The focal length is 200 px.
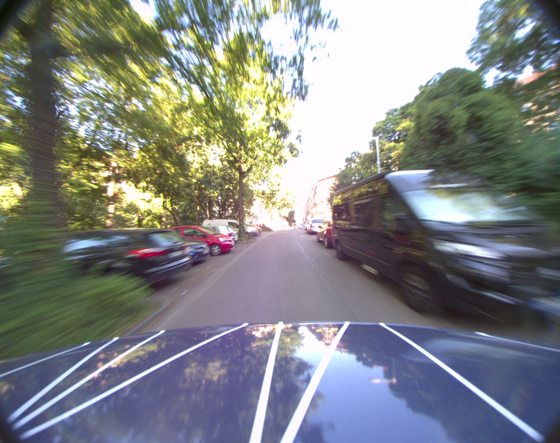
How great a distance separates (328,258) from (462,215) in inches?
204

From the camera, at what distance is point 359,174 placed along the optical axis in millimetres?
31478

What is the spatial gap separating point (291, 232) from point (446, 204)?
19155mm

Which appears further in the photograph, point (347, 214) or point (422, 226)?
point (347, 214)

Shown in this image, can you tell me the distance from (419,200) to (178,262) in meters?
5.39

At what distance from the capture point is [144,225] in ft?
59.7

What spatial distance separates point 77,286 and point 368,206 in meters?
5.23

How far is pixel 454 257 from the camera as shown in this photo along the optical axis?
8.55 ft

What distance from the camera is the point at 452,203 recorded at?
358 cm

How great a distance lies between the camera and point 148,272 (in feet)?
13.3

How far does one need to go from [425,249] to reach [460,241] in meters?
0.42

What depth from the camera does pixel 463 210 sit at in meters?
3.52

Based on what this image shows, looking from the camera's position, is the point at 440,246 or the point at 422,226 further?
the point at 422,226

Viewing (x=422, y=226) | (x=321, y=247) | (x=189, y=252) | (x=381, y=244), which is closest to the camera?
(x=422, y=226)

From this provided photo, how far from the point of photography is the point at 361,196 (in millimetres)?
5204

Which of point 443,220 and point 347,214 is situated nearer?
point 443,220

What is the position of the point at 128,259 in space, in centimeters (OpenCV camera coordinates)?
(-314, 73, 404)

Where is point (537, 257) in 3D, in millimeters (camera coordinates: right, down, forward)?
(3068, 406, 2349)

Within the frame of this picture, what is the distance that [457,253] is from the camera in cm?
257

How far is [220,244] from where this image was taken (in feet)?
30.4

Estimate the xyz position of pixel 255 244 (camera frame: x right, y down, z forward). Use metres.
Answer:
(-1.78, 1.48, 13.83)

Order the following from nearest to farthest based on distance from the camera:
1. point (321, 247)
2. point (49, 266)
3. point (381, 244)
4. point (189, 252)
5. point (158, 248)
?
point (49, 266) → point (381, 244) → point (158, 248) → point (189, 252) → point (321, 247)

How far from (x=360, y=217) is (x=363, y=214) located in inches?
3.9
